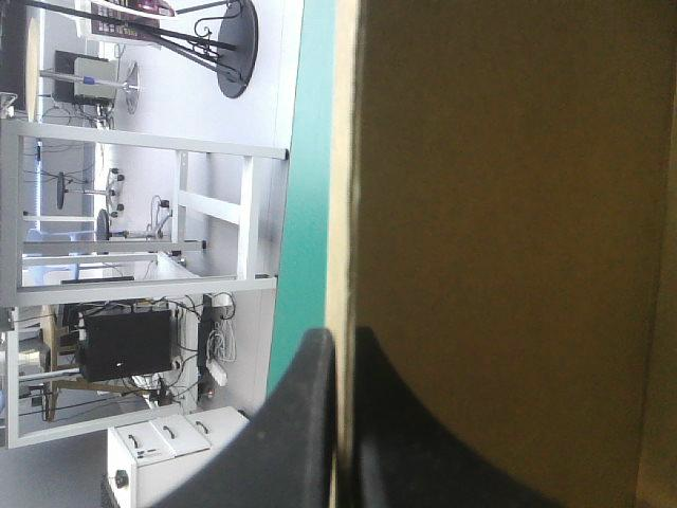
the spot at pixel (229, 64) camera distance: 2.65 metres
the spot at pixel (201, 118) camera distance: 3.04 metres
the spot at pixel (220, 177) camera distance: 2.76 metres
